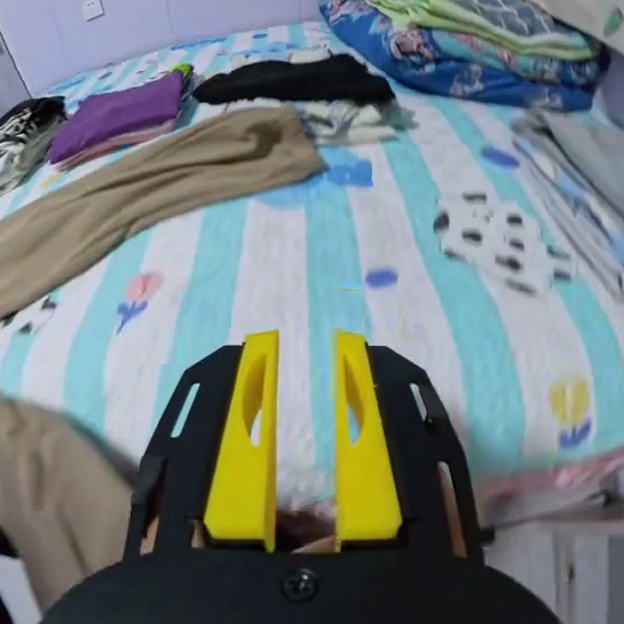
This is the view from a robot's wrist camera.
1. Which one is less deep in the scene, the spot at pixel 391,445 or the spot at pixel 502,261?
The spot at pixel 391,445
2. distance from camera to the spot at pixel 38,388? I need it in centimeters.
29cm
3. Let me know the depth of the spot at pixel 421,173. I need it in centimeters.
45cm
4. Where along the depth axis is the spot at pixel 502,164, counting from the camera? I need it in centimeters.
47cm
5. Work out how far the spot at pixel 26,399 is from the camera's viewpoint. I need it in centimeters.
28cm
6. depth of the spot at pixel 66,132
I need it in centimeters.
54cm
